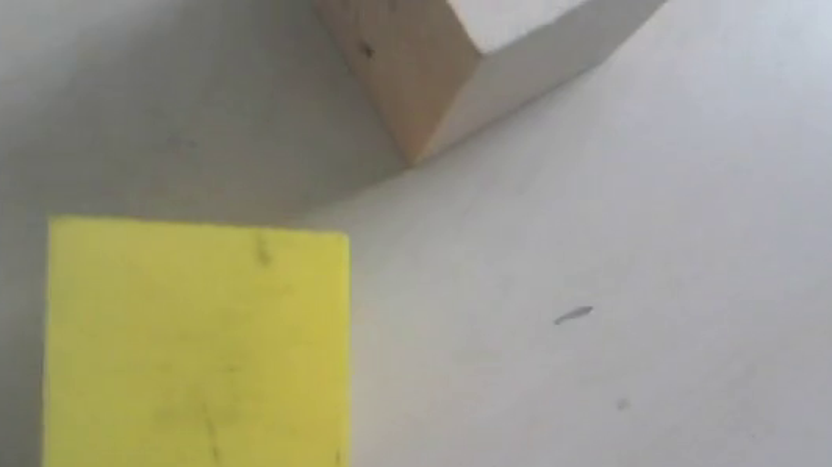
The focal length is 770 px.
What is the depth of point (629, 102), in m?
0.25
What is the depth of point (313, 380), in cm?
16.6
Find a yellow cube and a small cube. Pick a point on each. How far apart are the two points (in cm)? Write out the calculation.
Yellow cube: at (196, 339), depth: about 16.2 cm
Small cube: at (443, 66), depth: about 17.2 cm
Difference across the image: about 8.0 cm
Depth difference = 17.2 - 16.2 = 1.0 cm
Straight-line distance = sqrt(difference across the image^2 + depth difference^2) = sqrt(8.0^2 + 1.0^2) = 8.1 cm
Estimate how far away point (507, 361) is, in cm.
23.9
